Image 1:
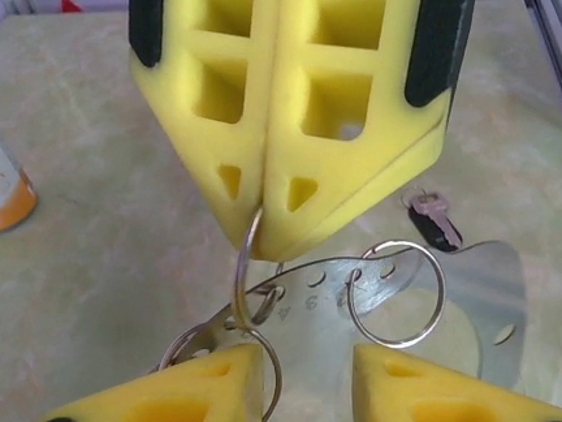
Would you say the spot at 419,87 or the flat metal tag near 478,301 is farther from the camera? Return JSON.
{"answer": "flat metal tag near 478,301"}
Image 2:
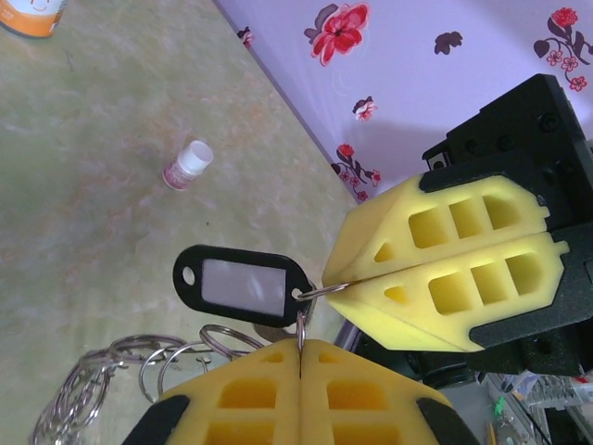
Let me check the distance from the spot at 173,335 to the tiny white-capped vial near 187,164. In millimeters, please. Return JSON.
{"answer_mm": 154}
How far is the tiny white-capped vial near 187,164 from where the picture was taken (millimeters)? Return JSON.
{"answer_mm": 343}
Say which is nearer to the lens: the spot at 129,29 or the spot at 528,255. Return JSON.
{"answer": "spot at 528,255"}
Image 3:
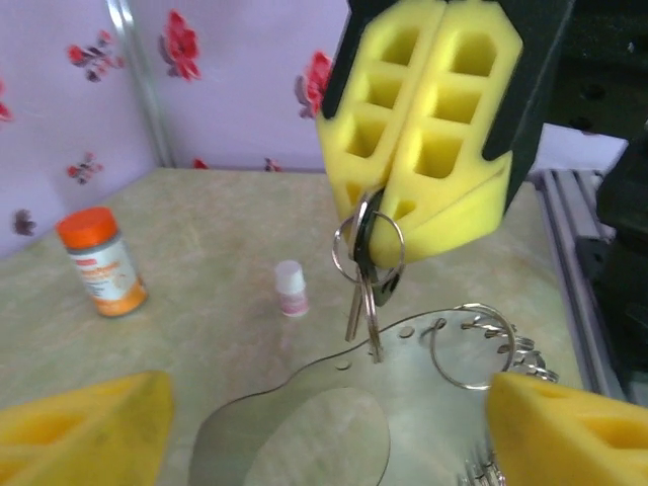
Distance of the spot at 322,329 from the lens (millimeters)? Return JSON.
{"answer_mm": 381}
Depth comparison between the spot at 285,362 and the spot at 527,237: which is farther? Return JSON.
{"answer": "spot at 527,237"}
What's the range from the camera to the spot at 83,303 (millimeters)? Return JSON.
{"answer_mm": 451}
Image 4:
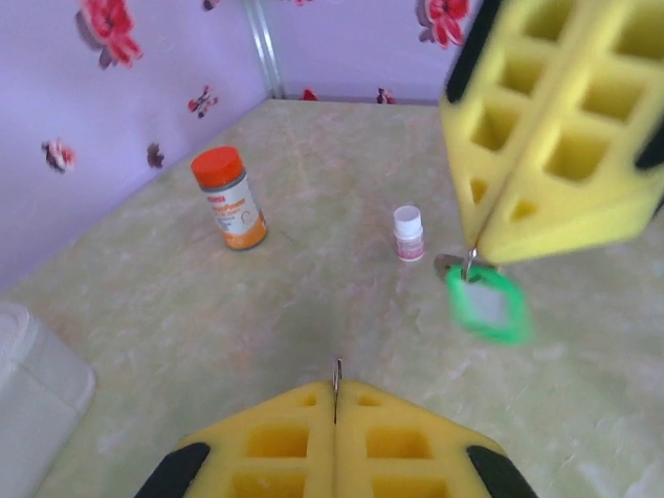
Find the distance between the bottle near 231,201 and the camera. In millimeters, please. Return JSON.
{"answer_mm": 432}
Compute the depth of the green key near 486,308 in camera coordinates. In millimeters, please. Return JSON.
{"answer_mm": 111}
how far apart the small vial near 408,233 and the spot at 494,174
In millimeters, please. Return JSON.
{"answer_mm": 301}
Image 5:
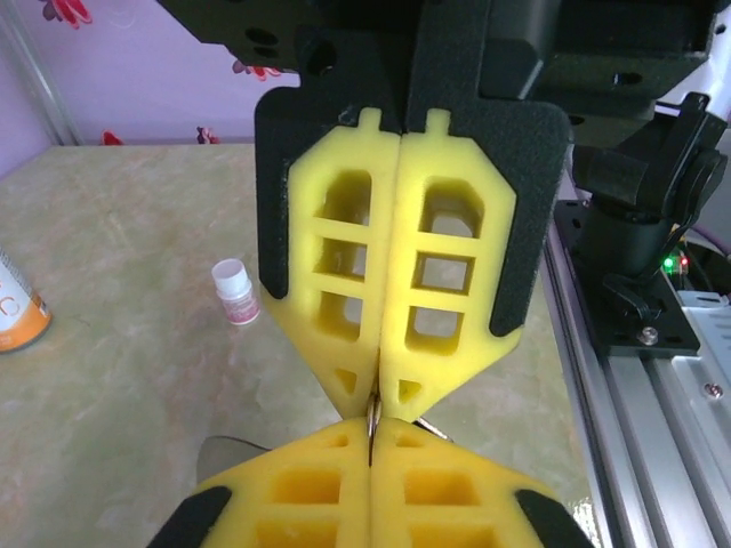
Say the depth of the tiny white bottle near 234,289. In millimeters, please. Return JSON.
{"answer_mm": 353}
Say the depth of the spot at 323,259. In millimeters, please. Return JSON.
{"answer_mm": 89}
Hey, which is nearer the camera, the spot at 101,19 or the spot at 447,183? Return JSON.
{"answer": "spot at 447,183"}
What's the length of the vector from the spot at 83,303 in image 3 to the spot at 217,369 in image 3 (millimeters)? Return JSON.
{"answer_mm": 210}
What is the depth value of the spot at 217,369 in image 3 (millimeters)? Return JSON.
{"answer_mm": 352}
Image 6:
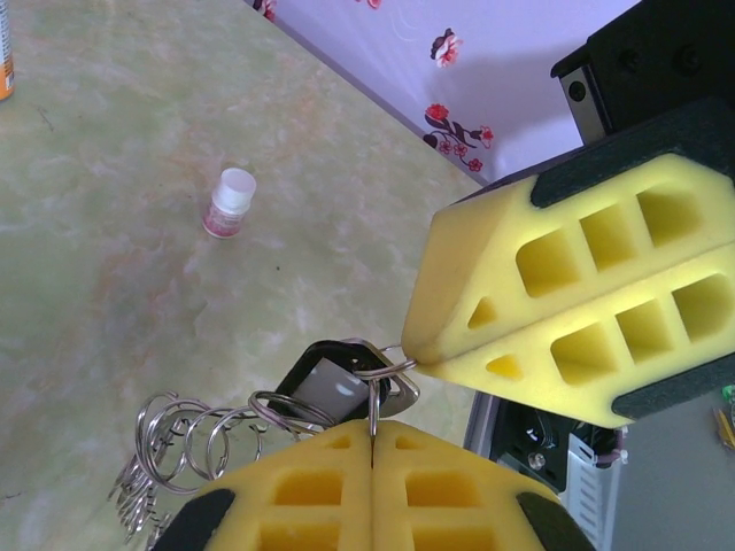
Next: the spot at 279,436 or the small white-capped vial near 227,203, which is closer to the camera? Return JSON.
{"answer": "spot at 279,436"}
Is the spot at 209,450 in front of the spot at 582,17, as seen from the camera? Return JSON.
{"answer": true}
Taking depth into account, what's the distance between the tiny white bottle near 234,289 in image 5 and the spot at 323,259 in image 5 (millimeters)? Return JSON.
{"answer_mm": 281}
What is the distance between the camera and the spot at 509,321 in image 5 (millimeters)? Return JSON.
{"answer_mm": 80}
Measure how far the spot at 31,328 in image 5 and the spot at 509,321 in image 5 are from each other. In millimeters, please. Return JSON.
{"answer_mm": 422}
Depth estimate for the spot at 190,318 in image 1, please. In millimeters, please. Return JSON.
{"answer_mm": 329}
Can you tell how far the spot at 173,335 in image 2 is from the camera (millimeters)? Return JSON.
{"answer_mm": 291}
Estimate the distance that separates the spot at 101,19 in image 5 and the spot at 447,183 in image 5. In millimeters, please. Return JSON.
{"answer_mm": 762}
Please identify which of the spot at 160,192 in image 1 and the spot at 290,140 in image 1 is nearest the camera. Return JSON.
{"answer": "spot at 290,140 in image 1"}
